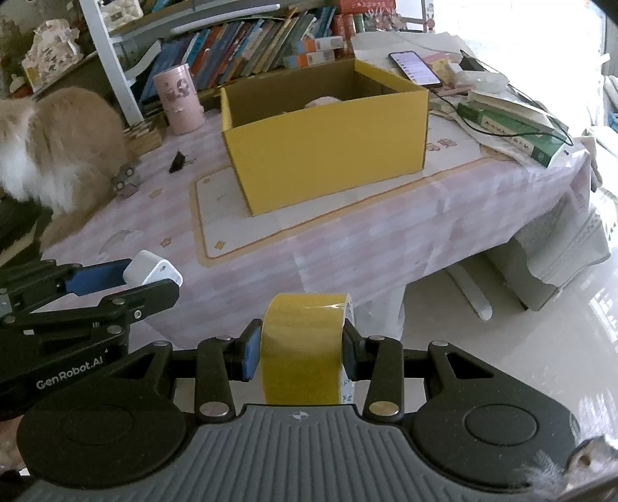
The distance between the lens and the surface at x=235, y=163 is 0.295 m.
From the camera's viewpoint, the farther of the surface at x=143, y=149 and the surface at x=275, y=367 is the surface at x=143, y=149.
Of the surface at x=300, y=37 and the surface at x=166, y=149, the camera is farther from the surface at x=300, y=37.
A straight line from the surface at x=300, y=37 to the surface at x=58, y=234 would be 0.827 m long.
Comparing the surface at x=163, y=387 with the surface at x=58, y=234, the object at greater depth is the surface at x=58, y=234.
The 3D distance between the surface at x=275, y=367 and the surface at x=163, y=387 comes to 0.060 m.
